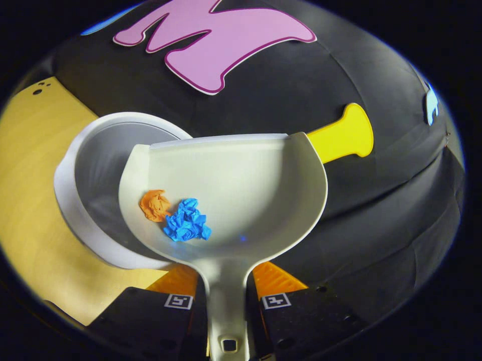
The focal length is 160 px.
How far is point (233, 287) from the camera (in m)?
0.09
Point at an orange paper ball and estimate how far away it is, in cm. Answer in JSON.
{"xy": [154, 204], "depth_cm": 15.2}
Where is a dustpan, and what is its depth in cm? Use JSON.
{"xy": [254, 191], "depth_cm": 16.1}
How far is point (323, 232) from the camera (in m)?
0.45
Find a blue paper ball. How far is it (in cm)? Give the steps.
Position in the image: (187, 226)
Edges: (165, 221), (206, 218)
Apparent span = sqrt((206 - 165)^2 + (221 - 218)^2) = 41 px
Physical span ≈ 4.1 cm
Distance = focal length * physical span / apparent span = 160 * 4.1 / 41 = 16.0 cm
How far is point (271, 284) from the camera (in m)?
0.08
